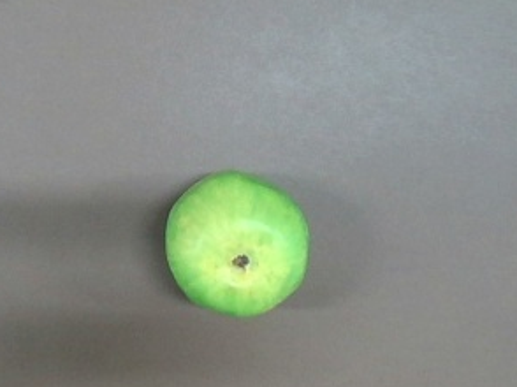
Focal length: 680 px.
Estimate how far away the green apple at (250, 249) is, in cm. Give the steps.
Physical span ≈ 7.5 cm
Edge pixels: (166, 224), (306, 266)
Span in pixels = √((306 - 166)² + (266 - 224)²) = 146 px
Depth = focal length · physical span / span in pixels = 680 · 7.5 / 146 = 34.9 cm
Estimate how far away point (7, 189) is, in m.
0.407
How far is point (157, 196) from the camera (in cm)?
40.4
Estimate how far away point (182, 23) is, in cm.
39.1
